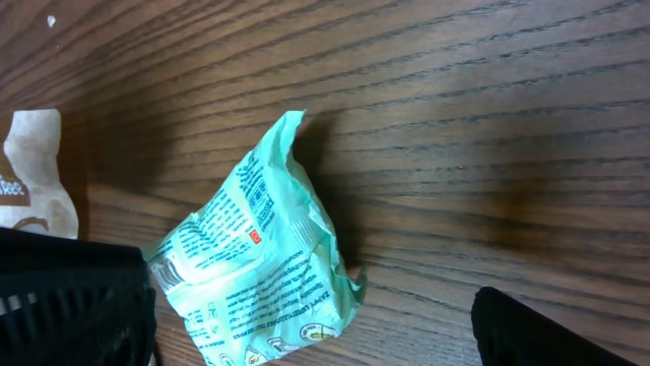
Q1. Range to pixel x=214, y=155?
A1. It's roughly 16.1cm from the lens.

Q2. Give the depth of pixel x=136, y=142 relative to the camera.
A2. It's about 18.3cm away.

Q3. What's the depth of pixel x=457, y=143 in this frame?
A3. Close to 11.4cm.

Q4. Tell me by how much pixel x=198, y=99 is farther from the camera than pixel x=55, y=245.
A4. Depth difference is 4.2cm.

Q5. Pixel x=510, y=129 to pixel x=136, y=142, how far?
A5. Just about 18.2cm.

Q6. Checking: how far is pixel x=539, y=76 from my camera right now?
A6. Somewhere near 10.2cm.

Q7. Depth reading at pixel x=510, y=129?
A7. It's about 10.7cm away.

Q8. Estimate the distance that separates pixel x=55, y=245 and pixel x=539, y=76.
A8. 17.5cm or so.

